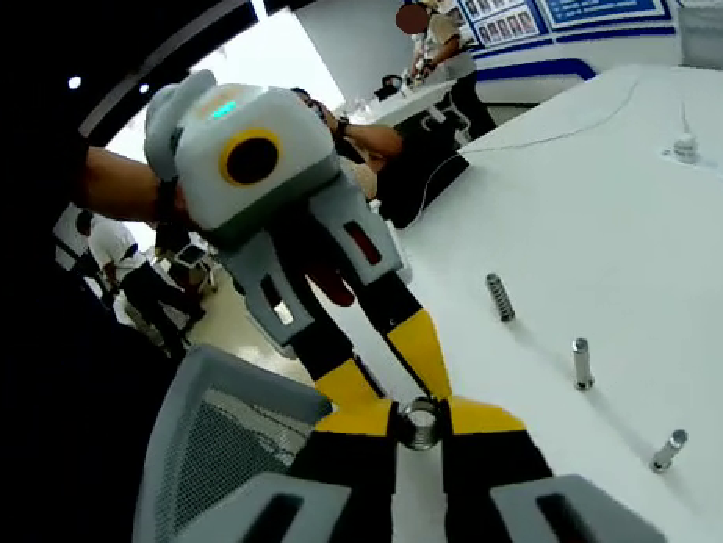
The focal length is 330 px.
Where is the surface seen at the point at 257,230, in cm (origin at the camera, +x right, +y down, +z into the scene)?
(-5.5, -2.0, 16.5)

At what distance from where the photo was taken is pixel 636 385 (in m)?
0.178

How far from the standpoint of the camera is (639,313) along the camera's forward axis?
0.215 m

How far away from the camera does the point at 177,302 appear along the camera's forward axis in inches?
115.35

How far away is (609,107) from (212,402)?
0.891 metres

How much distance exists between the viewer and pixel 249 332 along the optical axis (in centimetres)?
244.5

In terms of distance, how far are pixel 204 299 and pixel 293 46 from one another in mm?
3500

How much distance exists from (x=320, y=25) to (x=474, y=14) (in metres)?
2.177

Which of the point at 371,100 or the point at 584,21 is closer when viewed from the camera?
the point at 584,21

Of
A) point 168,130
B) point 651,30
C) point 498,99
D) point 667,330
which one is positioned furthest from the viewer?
point 498,99

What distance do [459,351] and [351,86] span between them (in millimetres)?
4552

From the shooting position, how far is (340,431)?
0.279ft

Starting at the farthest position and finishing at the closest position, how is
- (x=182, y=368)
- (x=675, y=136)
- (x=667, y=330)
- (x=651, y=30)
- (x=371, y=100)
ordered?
(x=371, y=100), (x=651, y=30), (x=675, y=136), (x=182, y=368), (x=667, y=330)

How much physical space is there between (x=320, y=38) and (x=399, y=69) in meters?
1.245

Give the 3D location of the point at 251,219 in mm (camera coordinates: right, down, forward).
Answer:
(-55, -24, 155)

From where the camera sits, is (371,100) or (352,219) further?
(371,100)

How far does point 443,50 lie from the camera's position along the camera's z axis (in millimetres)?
1891

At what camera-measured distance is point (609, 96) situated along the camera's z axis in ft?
1.819

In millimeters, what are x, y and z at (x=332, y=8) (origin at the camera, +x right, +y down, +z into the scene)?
(-595, -3603, 3516)

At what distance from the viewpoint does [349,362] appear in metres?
0.138

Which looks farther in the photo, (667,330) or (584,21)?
(584,21)

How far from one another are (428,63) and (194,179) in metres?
2.371

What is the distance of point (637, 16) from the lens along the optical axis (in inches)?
40.32
